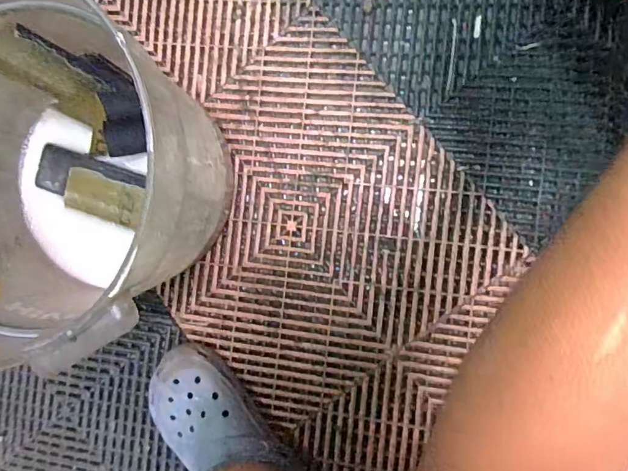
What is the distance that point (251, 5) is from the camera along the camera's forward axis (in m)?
0.61

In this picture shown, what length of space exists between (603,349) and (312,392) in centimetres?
46.0

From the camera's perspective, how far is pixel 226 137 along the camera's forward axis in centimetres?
61.5

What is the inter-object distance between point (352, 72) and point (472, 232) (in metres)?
0.24

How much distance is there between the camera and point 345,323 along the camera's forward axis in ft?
2.00

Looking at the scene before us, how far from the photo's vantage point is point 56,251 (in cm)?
56.0

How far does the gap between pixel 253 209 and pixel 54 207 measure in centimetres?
24.3

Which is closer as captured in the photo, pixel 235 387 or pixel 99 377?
pixel 235 387

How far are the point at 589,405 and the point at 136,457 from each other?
2.002ft

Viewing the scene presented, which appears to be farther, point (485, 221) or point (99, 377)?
point (99, 377)

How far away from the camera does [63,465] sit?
0.67m

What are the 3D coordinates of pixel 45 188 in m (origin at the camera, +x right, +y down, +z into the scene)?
(-0.325, -0.058, 0.565)

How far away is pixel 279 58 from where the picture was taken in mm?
610

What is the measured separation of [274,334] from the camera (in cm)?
61.7

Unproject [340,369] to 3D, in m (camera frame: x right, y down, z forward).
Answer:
(0.031, 0.166, 0.618)

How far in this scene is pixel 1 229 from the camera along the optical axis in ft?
1.75

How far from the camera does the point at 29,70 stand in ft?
1.51

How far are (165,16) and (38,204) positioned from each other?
0.29 m

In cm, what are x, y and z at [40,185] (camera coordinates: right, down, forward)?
(-33.4, -6.2, 56.8)

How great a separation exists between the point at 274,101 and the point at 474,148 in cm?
25.3
